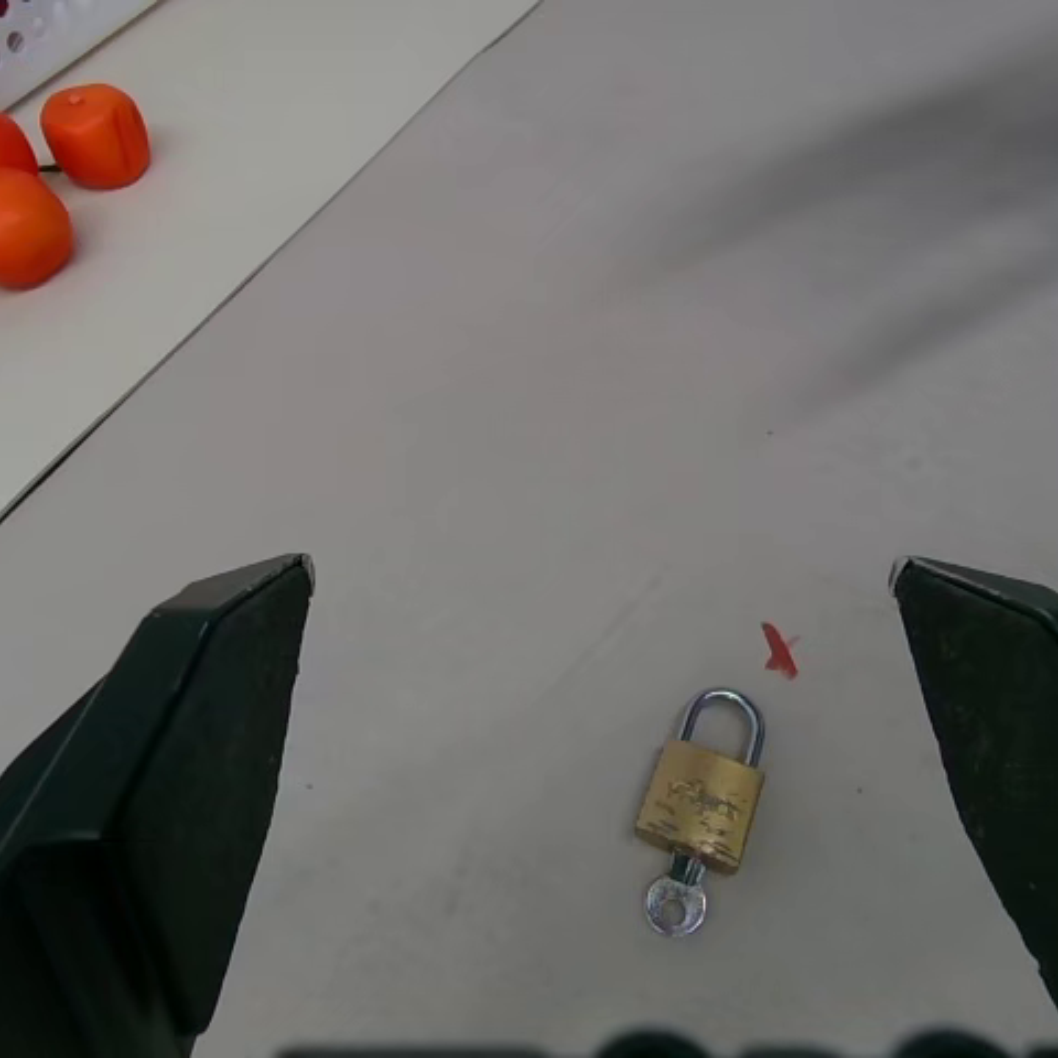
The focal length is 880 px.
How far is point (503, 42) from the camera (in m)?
0.381
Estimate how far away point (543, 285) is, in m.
0.289
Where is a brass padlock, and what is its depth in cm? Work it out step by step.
Pixel: (699, 799)
Endpoints: (659, 929), (738, 693)
Size in the image = sqrt((738 - 659)^2 + (929 - 693)^2) = 249 px
Real size ≈ 5.5 cm
Distance = focal length * real size / size in the image = 880 * 5.5 / 249 = 19.4 cm
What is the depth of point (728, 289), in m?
0.286
